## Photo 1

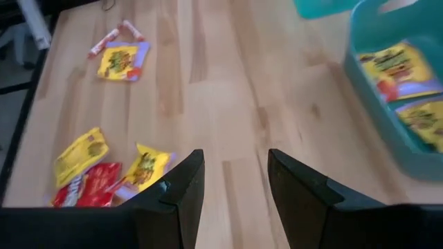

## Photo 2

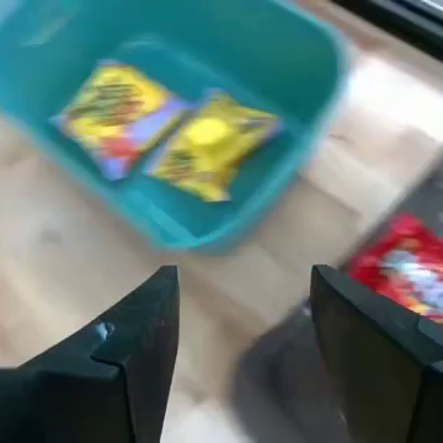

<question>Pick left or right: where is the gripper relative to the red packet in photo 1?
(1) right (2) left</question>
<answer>1</answer>
